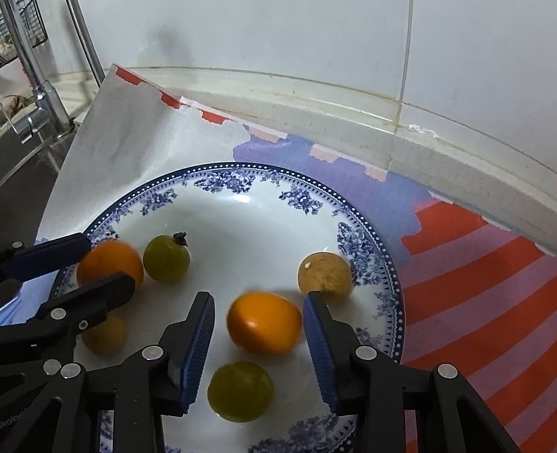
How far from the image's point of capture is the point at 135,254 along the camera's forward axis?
5.97 inches

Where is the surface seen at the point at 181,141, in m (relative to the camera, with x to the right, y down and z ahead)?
(-0.087, -0.076, 0.238)

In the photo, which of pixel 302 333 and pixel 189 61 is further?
pixel 189 61

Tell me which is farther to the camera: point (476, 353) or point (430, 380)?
point (476, 353)

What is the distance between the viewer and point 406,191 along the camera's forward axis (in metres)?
0.189

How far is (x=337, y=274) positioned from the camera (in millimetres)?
139

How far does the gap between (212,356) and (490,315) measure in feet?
0.541

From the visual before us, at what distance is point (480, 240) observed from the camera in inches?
6.37

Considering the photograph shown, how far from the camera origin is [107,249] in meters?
0.144

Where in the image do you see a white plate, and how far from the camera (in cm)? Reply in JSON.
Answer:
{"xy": [370, 261], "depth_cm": 15.4}

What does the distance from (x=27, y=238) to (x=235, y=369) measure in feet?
1.002

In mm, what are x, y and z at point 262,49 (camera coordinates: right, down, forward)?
(-10, -143, 198)

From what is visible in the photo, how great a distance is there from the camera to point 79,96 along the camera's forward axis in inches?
15.94

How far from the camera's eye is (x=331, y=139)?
0.211 m

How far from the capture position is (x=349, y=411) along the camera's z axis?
6.7 cm

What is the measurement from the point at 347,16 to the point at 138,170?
219mm

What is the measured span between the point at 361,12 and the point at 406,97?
6.5cm

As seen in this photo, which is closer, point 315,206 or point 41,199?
point 315,206
